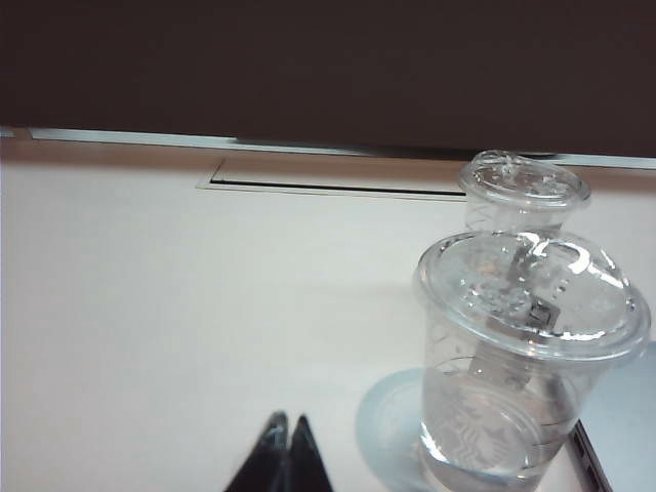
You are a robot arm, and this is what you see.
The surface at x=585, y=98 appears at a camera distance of 66.2 cm.
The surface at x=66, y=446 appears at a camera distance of 26.4 cm.
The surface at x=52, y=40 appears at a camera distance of 61.1 cm.
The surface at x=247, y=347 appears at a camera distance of 33.9 cm.
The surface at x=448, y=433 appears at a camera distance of 21.7 cm.
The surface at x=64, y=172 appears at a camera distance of 60.9 cm.
